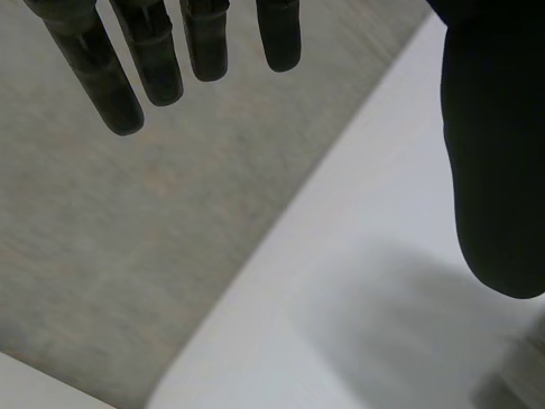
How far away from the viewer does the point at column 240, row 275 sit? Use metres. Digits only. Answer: 0.559
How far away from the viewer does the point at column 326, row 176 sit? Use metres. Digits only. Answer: 0.530
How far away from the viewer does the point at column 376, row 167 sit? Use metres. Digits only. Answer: 0.439
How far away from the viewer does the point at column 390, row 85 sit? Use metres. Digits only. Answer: 0.542
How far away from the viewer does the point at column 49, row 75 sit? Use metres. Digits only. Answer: 0.482
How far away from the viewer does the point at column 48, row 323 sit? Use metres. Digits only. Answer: 0.517
